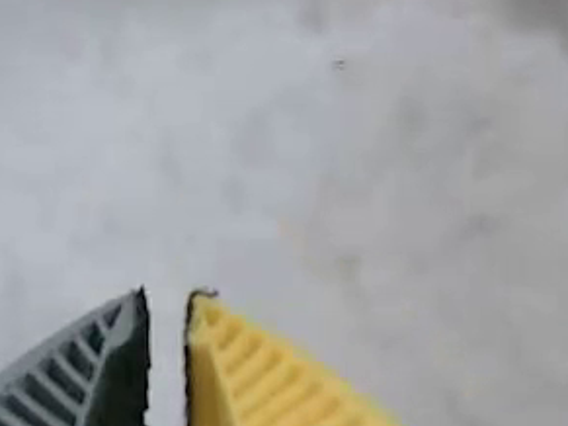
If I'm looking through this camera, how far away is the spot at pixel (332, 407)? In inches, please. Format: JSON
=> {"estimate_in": 4.3}
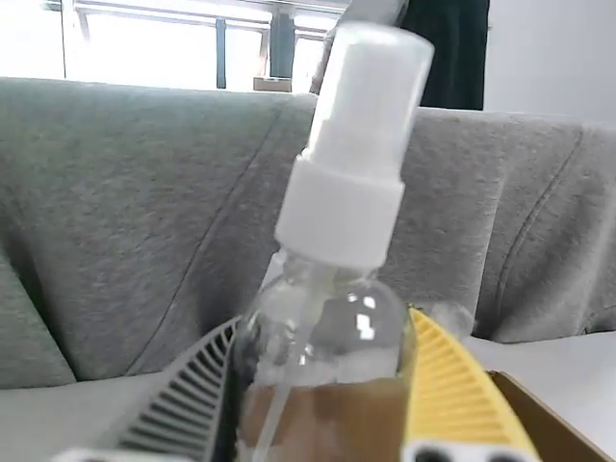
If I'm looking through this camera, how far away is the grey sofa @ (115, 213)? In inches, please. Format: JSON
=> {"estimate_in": 11.2}
